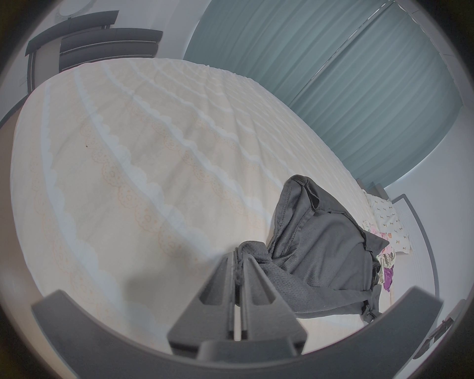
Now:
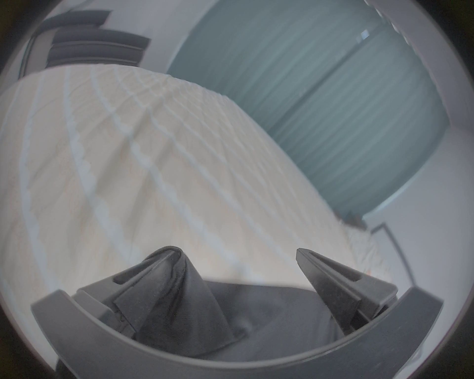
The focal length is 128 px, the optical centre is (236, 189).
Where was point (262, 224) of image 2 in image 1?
[311, 172]
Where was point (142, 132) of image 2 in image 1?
[235, 112]
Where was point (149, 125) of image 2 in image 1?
[234, 108]
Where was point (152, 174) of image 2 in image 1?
[256, 137]
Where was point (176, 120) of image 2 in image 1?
[242, 104]
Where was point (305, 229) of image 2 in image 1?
[335, 184]
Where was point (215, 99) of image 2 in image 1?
[247, 82]
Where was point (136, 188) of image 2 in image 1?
[254, 143]
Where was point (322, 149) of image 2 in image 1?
[343, 123]
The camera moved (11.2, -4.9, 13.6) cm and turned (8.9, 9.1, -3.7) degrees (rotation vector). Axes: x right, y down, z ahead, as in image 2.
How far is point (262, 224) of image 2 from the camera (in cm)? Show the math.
Match in image 1: (311, 172)
Lens distortion: too large to triangulate
Depth by eye ~ 23.3 cm
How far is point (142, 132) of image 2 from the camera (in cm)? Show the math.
Match in image 1: (235, 112)
Lens distortion: too large to triangulate
Depth by eye ~ 16.7 cm
